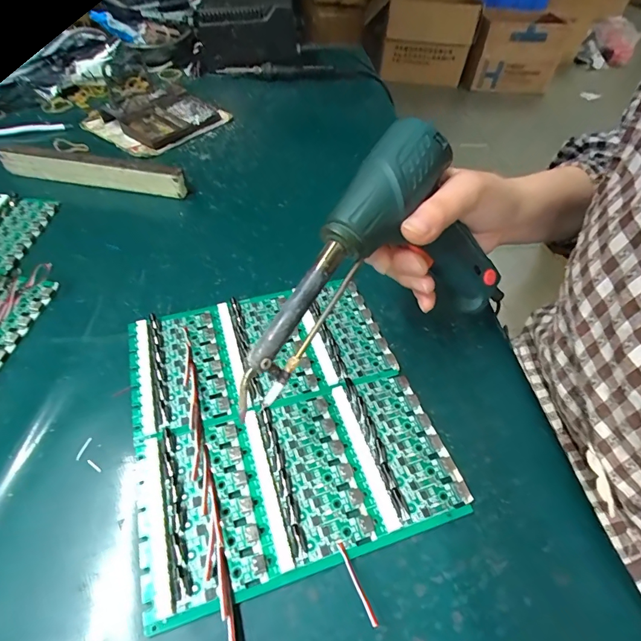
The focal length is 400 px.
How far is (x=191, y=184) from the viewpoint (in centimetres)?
45.3

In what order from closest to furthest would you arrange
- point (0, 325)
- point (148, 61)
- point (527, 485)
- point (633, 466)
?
point (633, 466)
point (527, 485)
point (0, 325)
point (148, 61)

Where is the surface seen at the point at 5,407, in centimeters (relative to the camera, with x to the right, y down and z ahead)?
(-21.4, 5.9, 27.3)

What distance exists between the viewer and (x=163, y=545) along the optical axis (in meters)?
0.221

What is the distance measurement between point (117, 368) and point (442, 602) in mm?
259

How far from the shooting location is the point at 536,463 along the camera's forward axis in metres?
0.263

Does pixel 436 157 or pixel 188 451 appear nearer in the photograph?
pixel 436 157

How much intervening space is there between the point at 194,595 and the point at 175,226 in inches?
12.52

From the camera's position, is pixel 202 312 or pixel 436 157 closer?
pixel 436 157

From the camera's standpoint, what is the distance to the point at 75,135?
50.3 centimetres

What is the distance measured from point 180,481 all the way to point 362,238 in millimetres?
183

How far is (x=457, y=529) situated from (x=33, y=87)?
71.2 centimetres

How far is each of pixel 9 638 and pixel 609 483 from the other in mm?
318

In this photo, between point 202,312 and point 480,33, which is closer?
point 202,312

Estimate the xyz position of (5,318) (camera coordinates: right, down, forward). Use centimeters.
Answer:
(-24.9, -0.2, 31.8)

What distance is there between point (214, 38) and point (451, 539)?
688mm

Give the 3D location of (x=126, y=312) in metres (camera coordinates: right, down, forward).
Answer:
(-0.160, -0.006, 0.331)

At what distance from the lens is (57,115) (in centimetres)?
53.5

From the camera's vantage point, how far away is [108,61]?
1.832 ft

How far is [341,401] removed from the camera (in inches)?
11.07

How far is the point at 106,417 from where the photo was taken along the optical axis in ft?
0.906

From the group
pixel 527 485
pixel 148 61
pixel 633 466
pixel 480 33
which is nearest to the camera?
pixel 633 466

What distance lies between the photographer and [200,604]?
0.680 feet
